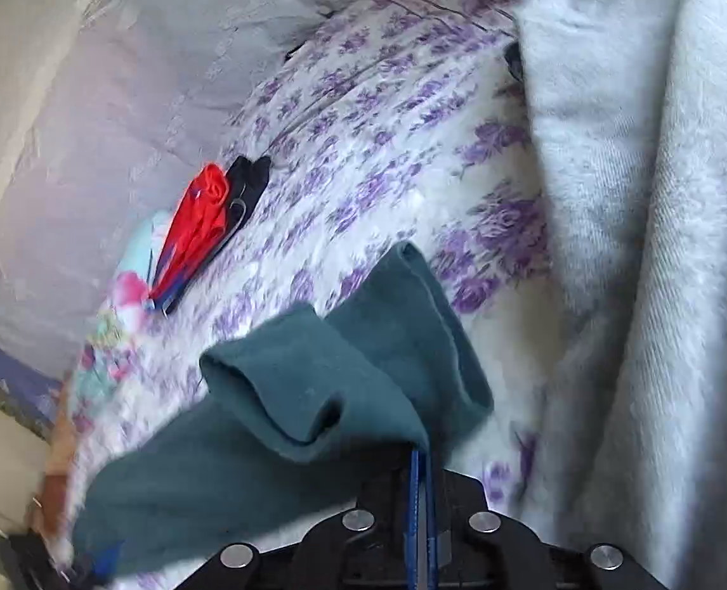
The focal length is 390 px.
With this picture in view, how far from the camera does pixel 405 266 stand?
17.1cm

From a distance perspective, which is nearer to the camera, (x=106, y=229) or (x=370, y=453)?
(x=370, y=453)

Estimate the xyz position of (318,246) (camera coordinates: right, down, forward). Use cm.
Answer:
(-3.3, -3.6, 28.4)

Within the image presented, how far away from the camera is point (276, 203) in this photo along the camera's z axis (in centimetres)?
46.6

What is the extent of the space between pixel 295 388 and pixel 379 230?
0.125 metres

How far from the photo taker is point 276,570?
63mm

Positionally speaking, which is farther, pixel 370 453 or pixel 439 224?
pixel 439 224

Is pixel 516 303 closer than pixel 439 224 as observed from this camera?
Yes

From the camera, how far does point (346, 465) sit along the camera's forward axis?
0.132 m

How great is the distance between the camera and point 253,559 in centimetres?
6.1

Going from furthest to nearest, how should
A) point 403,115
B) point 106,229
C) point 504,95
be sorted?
1. point 106,229
2. point 403,115
3. point 504,95

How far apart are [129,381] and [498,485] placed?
0.622 metres

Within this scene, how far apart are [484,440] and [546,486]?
0.087 ft

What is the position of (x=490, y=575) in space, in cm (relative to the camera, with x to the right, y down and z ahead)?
(2.2, 5.1, 5.5)

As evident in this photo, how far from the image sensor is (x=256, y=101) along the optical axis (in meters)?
0.684

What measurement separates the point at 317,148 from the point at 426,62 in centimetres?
18.5

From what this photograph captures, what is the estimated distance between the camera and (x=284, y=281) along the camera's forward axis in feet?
0.949

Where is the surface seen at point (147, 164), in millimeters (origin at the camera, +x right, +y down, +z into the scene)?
(-535, -330, 816)

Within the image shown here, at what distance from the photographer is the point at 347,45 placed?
595 mm

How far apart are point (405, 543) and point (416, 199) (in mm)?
187

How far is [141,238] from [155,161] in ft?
0.610

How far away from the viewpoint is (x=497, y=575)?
53 mm

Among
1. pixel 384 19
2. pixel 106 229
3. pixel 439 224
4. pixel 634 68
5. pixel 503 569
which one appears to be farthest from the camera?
pixel 106 229
